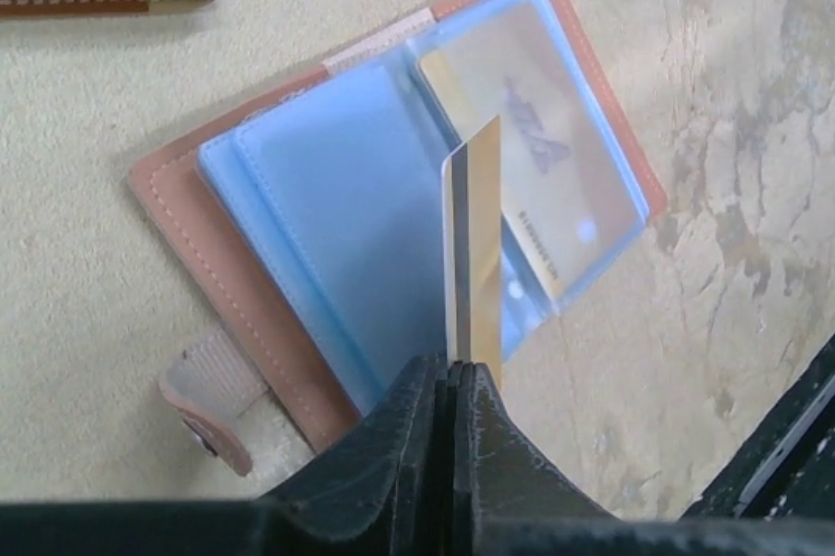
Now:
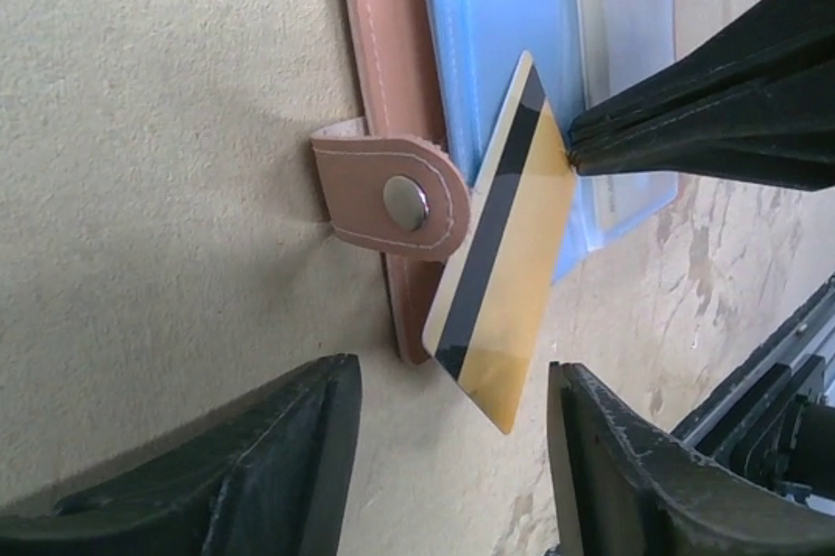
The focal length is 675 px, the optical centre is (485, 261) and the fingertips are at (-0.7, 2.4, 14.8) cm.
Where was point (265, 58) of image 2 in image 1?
[116, 315]
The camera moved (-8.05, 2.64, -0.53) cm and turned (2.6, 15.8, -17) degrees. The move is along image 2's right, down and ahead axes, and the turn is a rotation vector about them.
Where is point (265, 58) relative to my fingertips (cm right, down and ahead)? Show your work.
In image 1: (116, 315)
Lens distortion: small
With the camera's turn undone = (116, 315) rotated by (-2.6, -15.8, 17) degrees = (-180, 194)
Disparity in x = -180 - 265 = -445 px
Pixels from centre = -180 - 485 = -665 px
Depth = (focal length × move right - pixels from centre × move ahead) / disparity = (675 × (-8.05) - (-665) × (-0.53)) / (-445) = (-5433.75 - 352.45) / (-445) = -5786.2 / (-445) = 13.0 cm
Right of the camera = (x - centre x) × depth / focal length = (265 - 485) × 13.0 / 675 = -4.2 cm
Down from the camera = (y - centre y) × depth / focal length = (58 - 261) × 13.0 / 675 = -3.9 cm
Offset = (right, down, depth) - fingertips = (-4.2, -3.9, 13.0) - (-0.7, 2.4, 14.8) = (-3.5, -6.3, -1.8) cm
Would closing now pinch that exact spot? no
